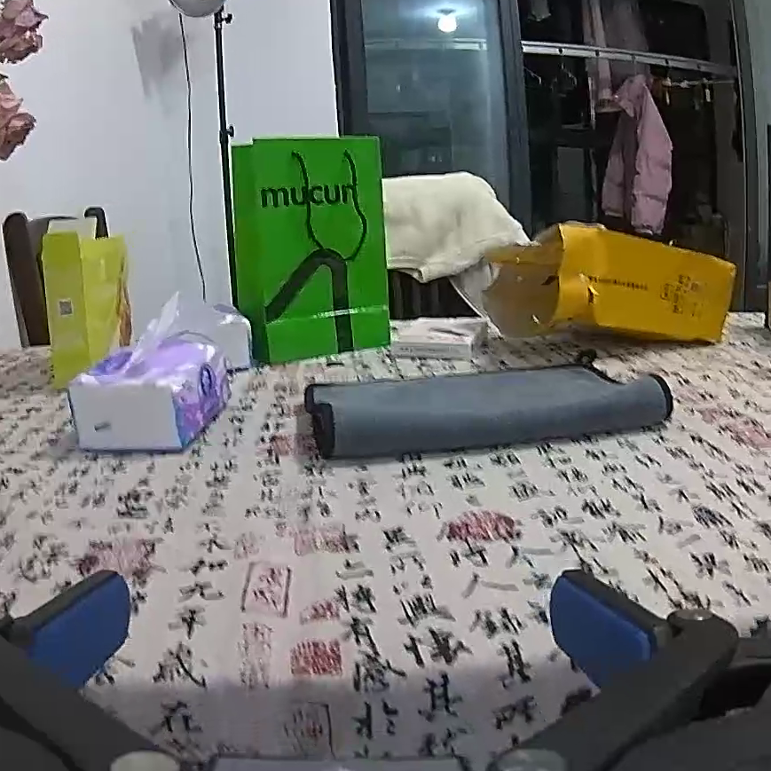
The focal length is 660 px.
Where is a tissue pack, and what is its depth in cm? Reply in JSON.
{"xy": [155, 396], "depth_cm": 50.0}
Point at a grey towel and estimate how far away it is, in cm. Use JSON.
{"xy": [451, 412], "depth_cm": 49.1}
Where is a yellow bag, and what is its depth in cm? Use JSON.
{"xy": [589, 276], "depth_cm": 68.3}
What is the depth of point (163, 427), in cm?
50.7
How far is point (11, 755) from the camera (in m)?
0.056
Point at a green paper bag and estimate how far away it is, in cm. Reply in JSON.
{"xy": [308, 200], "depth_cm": 75.4}
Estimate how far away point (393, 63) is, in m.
2.166
